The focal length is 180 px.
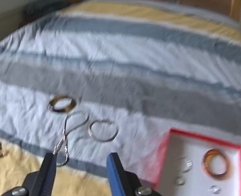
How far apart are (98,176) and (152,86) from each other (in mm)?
348

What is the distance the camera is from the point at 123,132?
0.424 metres

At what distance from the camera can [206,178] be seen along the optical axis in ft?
1.111

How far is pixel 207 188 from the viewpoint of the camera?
12.60 inches

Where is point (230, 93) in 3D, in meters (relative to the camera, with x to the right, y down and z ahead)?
(0.423, -0.025, 0.589)

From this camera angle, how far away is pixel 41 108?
469 mm

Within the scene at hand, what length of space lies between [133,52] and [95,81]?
0.921 ft

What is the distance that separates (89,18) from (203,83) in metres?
0.973

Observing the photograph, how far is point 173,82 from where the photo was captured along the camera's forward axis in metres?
0.612

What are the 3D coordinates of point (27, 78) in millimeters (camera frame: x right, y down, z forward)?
(-334, -74, 585)

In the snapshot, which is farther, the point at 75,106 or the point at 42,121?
the point at 75,106

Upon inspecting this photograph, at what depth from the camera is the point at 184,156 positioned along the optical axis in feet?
1.257

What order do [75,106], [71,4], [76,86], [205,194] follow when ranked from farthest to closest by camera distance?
[71,4], [76,86], [75,106], [205,194]

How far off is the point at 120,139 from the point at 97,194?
0.147m

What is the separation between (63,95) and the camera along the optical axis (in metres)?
0.520

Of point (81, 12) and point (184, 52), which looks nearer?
point (184, 52)

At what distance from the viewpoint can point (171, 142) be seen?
0.411 m
